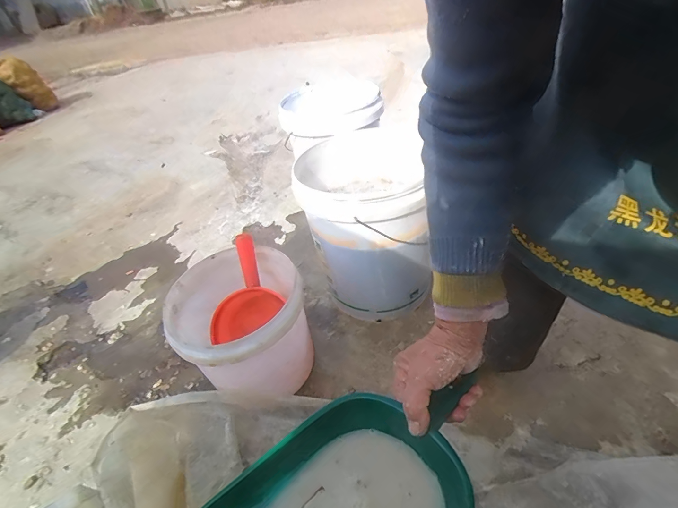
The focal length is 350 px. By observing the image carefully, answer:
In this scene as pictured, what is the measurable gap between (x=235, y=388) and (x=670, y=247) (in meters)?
0.652

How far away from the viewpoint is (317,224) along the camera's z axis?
718 mm

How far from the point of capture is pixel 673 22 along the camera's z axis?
0.268 m

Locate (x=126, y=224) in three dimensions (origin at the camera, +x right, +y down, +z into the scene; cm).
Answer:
(-80.1, -11.1, 132.4)

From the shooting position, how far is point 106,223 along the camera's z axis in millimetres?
1336

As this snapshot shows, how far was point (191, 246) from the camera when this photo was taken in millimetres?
1190

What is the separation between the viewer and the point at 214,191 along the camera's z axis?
150.2 centimetres

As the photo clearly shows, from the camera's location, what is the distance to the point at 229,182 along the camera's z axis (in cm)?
158.3

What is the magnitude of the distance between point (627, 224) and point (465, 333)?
189mm

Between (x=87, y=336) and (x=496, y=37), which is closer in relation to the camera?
(x=496, y=37)

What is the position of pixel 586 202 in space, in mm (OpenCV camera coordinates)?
(247, -51, 350)

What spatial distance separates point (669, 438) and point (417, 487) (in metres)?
0.546

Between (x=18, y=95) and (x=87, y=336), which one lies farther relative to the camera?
(x=18, y=95)

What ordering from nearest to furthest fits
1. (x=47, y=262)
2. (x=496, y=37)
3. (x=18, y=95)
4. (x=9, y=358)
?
(x=496, y=37), (x=9, y=358), (x=47, y=262), (x=18, y=95)

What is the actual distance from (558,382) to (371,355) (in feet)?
1.204

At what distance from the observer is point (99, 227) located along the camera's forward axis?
132.8cm

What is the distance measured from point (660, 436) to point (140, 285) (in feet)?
4.092

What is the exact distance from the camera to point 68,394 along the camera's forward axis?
787 mm

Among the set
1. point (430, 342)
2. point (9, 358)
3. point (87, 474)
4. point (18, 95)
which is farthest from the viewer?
point (18, 95)

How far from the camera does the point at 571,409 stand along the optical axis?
2.090 feet

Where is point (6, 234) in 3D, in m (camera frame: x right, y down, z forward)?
(-1.208, -0.071, 1.276)

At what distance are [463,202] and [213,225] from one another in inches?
45.09

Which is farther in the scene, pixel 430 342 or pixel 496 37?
pixel 430 342
